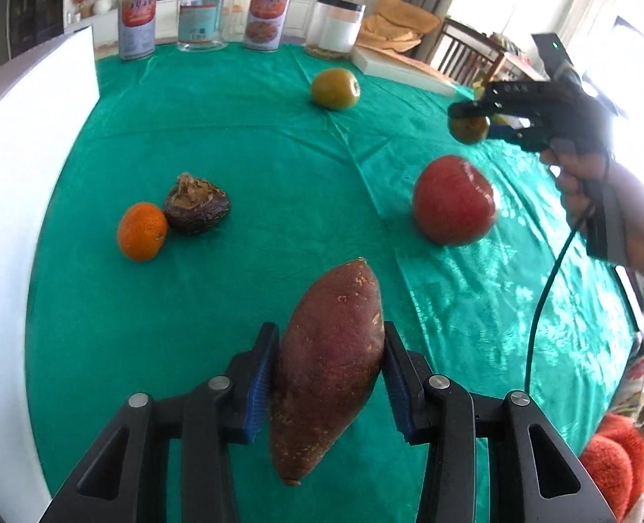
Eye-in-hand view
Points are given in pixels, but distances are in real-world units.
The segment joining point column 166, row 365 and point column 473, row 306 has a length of 19.7 cm.
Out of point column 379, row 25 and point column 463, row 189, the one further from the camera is point column 379, row 25.
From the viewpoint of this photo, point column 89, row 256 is 12.7 cm away.
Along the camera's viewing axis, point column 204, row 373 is 11.8 cm out.
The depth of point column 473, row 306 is 17.9 cm.
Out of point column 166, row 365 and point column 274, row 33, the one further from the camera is point column 274, row 33.
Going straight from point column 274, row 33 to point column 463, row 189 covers 39.0 cm.
